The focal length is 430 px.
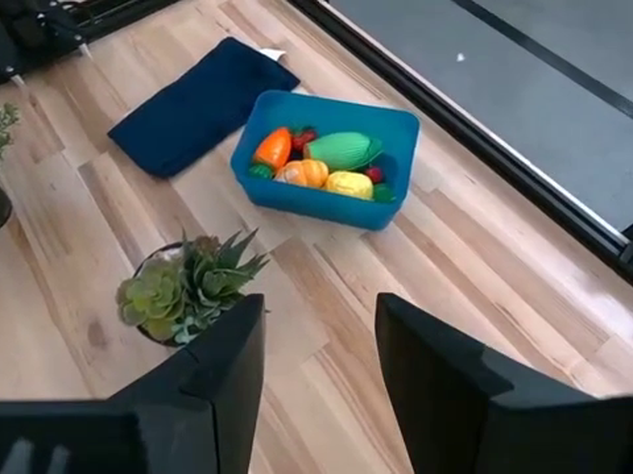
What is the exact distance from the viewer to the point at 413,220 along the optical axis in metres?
0.493

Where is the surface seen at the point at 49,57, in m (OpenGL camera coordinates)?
(-0.401, 0.270, -0.610)

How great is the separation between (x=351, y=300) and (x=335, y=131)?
207 mm

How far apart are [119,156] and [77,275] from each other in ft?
0.556

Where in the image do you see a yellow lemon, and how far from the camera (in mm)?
(352,186), 457 mm

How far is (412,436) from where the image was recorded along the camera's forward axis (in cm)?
8.5

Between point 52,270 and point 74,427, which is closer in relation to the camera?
point 74,427

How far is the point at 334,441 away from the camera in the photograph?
0.384 metres

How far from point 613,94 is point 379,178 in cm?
179.2

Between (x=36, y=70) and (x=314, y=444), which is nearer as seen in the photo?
(x=314, y=444)

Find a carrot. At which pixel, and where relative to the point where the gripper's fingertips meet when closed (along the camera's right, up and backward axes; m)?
(274, 146), offset (-0.052, 0.124, -0.388)

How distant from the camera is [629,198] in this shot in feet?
5.096

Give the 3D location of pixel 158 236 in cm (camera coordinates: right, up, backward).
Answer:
(-18.3, 0.1, -48.3)

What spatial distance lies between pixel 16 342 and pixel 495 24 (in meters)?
2.224

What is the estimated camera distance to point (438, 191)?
0.511 metres

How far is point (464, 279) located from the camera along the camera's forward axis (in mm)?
459

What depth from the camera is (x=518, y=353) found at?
423 millimetres

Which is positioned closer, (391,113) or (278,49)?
(391,113)

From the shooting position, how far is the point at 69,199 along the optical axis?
1.661 ft
